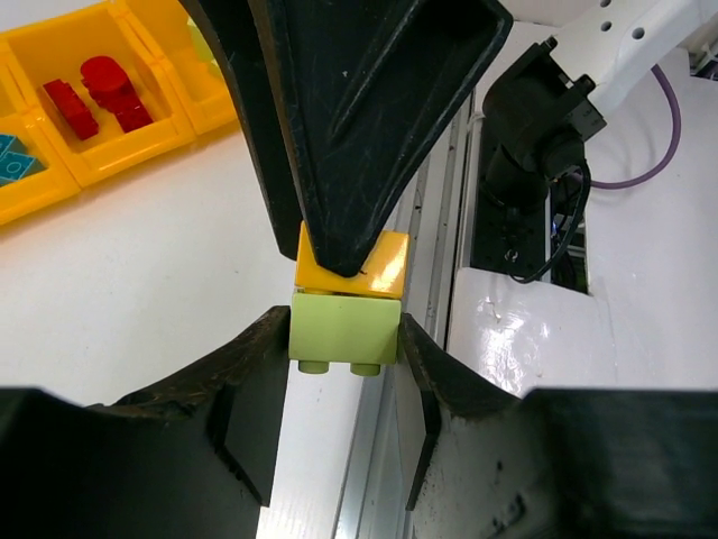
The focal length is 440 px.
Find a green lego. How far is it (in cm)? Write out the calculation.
Pixel: (352, 330)
Edges: (342, 362), (347, 296)
Size in the image = √((347 − 342)² + (362 − 296)²) = 66 px
True size ≈ 1.9 cm
Distance from the camera = focal length × true size / size in the image = 440 × 1.9 / 66 = 12.7 cm
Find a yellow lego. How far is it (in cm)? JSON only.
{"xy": [379, 280], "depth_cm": 12.9}
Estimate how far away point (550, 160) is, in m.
0.342
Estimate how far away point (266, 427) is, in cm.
11.2
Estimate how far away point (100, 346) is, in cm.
37.5
